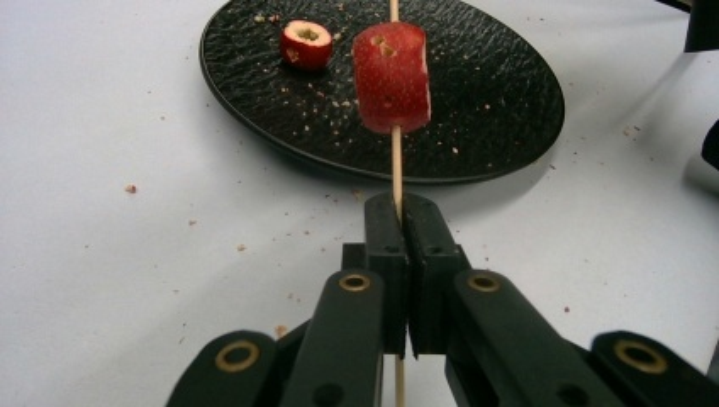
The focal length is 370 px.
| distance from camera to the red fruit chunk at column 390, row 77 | 3.8 in |
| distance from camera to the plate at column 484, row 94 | 8.8 in |
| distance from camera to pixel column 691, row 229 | 7.5 in |
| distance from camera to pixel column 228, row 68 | 7.4 in |
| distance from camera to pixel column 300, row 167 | 7.0 in |
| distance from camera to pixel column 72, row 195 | 5.9 in |
